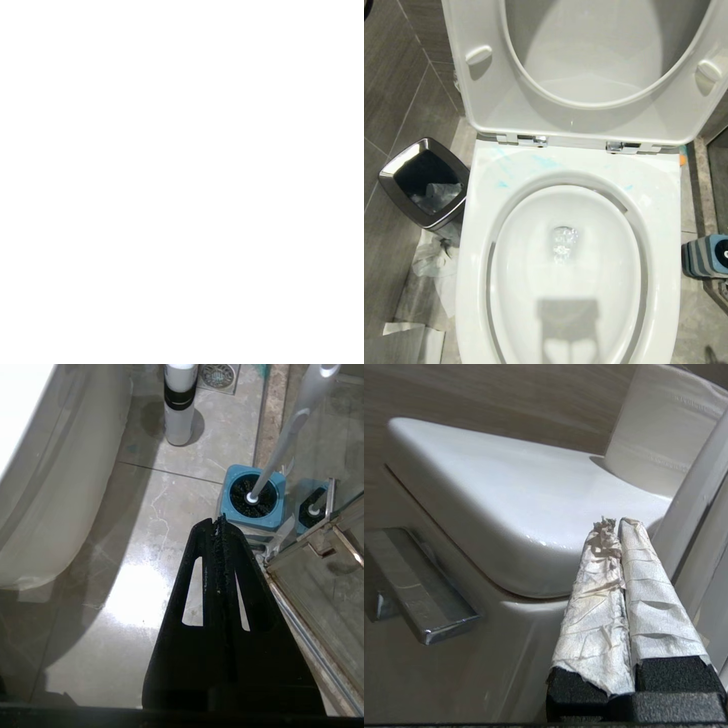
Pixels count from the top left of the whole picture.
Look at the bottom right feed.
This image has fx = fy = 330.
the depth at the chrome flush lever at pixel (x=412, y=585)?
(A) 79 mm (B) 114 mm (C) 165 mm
(C) 165 mm
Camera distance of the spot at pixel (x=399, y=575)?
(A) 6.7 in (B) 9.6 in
(A) 6.7 in
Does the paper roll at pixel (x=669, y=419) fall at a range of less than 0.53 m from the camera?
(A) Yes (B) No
(A) Yes
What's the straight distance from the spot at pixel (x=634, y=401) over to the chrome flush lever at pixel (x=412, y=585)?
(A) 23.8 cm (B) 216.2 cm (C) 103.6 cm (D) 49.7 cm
(A) 23.8 cm
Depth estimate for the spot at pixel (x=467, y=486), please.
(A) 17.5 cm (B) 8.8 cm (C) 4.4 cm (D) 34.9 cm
(A) 17.5 cm
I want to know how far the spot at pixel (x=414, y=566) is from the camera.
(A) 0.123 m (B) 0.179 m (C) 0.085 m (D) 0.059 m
(B) 0.179 m
